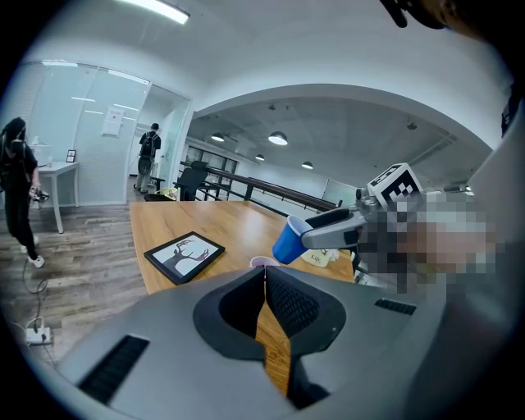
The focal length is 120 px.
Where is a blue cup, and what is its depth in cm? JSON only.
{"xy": [289, 247], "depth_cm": 19.7}
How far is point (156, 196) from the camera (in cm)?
144.0
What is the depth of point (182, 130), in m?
2.16
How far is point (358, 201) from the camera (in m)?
0.18
